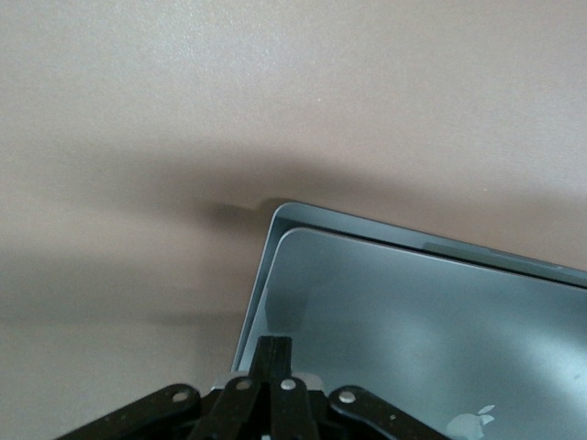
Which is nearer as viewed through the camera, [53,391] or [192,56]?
[192,56]

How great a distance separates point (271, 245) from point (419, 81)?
10.8cm

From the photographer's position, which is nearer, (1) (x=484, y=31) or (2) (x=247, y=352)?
(1) (x=484, y=31)

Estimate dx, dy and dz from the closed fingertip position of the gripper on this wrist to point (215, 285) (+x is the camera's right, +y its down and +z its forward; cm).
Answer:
(-3.2, -3.0, 2.4)

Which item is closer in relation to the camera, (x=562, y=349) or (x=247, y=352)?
(x=247, y=352)

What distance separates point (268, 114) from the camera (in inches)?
6.46

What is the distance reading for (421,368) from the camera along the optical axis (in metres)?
0.223

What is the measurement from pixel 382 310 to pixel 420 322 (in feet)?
0.090

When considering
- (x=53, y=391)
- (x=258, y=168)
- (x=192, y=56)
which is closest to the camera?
(x=192, y=56)

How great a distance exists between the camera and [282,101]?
0.536 feet

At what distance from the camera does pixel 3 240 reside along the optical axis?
0.164 meters

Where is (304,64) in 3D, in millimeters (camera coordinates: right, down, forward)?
(3, -72, 159)

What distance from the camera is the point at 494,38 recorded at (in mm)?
169

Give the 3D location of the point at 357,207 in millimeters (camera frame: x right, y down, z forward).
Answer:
(32, -9, 187)

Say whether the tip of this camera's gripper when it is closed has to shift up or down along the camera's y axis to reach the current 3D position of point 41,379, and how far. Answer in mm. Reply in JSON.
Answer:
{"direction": "down", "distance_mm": 21}

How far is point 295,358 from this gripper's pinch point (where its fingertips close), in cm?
4.5

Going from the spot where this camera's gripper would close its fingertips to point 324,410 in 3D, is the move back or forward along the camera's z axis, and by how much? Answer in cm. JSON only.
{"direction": "back", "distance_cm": 5.3}

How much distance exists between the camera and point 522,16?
0.549ft

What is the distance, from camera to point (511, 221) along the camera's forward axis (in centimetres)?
20.5

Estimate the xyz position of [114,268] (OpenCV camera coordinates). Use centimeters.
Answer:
(-9.1, 2.2, 17.7)

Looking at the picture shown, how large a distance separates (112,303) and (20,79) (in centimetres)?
10.9

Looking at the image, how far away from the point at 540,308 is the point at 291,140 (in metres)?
0.192

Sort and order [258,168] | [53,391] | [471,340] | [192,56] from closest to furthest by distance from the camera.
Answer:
[192,56], [258,168], [53,391], [471,340]

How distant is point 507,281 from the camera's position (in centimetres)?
21.3

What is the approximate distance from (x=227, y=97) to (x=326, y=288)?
0.109 metres

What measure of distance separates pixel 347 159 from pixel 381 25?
6.2 centimetres

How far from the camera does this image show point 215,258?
0.183 meters
